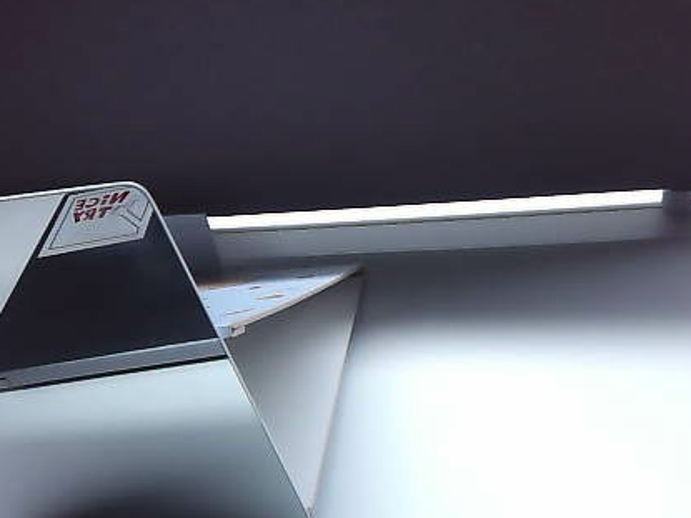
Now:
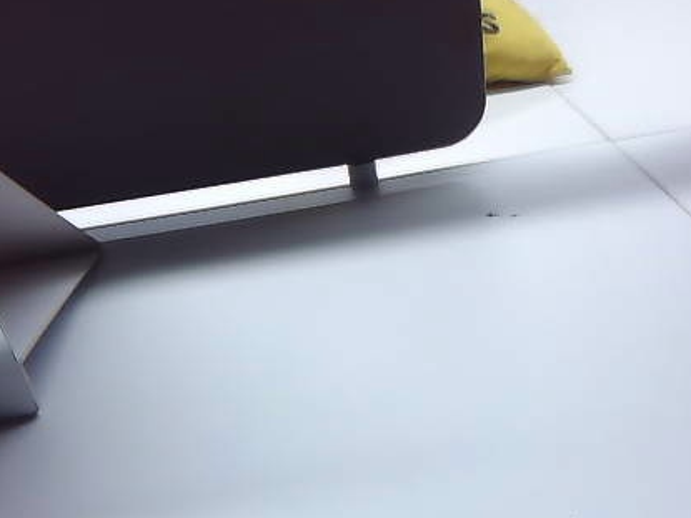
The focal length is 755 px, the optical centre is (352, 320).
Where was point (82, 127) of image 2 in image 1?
[357, 142]
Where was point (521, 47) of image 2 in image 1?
out of view
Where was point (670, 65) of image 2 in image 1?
out of view
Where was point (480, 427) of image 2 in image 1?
out of view
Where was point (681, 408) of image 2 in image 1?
out of view
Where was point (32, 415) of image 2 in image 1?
out of view
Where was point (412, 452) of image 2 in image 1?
out of view
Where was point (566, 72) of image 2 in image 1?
out of view
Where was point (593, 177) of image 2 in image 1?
out of view
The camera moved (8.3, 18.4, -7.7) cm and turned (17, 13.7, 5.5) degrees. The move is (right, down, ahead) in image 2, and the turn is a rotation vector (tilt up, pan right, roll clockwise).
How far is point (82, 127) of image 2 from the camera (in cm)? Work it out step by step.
In image 1: (357, 142)
Lens distortion: small
With the camera's turn undone = (357, 142) rotated by (-17, -13.7, -5.5) degrees = (168, 377)
Shift in y = 377 - 127 = 250 px
Pixels from centre = 377 - 320 = 57 px
Depth = (focal length * move down - pixels from centre * move ahead) / shift = (755 * 18.4 - 57 * (-7.7)) / 250 = (13892 - (-438.9)) / 250 = 14330.9 / 250 = 57.3 cm
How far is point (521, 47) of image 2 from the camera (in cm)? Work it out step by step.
In image 1: out of view, so can't triangulate
Estimated depth ≈ 80.3 cm
